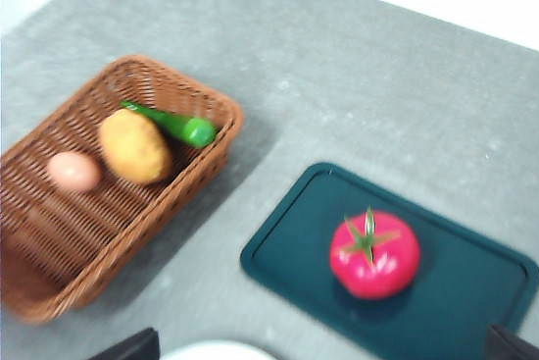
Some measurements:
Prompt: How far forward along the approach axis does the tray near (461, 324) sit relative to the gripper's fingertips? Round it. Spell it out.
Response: Twenty-five centimetres.

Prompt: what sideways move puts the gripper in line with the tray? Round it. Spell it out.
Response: Right thirteen centimetres.

